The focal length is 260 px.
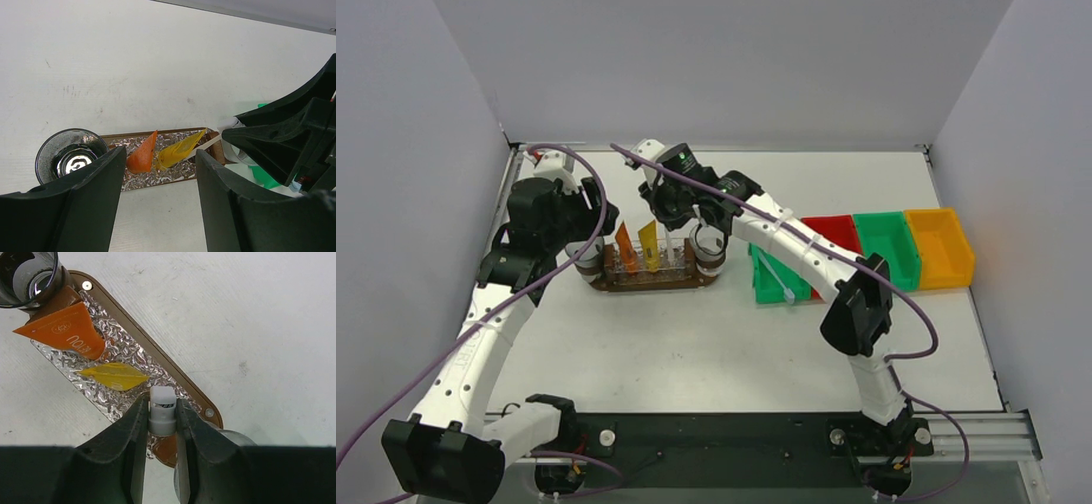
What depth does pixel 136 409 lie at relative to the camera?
12.3 centimetres

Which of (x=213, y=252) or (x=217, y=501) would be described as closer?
(x=217, y=501)

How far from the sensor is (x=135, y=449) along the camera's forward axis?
3.91 inches

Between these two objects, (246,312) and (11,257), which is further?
(246,312)

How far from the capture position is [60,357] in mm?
252

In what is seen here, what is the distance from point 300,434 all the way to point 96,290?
342 mm

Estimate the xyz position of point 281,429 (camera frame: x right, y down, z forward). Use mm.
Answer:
(161, 72, 367)

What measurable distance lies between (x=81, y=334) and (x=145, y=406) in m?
0.10

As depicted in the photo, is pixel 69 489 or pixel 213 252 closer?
pixel 69 489

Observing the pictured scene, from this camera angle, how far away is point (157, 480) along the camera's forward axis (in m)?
0.36

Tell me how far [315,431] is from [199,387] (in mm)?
183

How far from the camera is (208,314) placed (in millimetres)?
355

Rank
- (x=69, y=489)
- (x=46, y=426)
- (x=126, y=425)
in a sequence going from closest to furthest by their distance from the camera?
(x=69, y=489), (x=126, y=425), (x=46, y=426)

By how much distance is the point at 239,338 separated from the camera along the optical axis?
0.36 metres

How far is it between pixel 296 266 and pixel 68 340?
335 mm

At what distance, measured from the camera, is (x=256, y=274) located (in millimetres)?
358

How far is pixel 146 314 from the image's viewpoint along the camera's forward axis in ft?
1.15

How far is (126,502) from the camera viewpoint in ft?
0.27

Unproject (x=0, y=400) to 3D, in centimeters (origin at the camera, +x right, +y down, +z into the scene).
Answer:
(-22.4, 3.1, 34.0)

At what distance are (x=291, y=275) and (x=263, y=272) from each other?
0.04 meters

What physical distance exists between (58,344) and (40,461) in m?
0.18

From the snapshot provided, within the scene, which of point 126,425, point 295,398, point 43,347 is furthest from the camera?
point 295,398

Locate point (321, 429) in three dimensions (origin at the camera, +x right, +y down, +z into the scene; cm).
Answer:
(22.3, 7.4, 37.1)
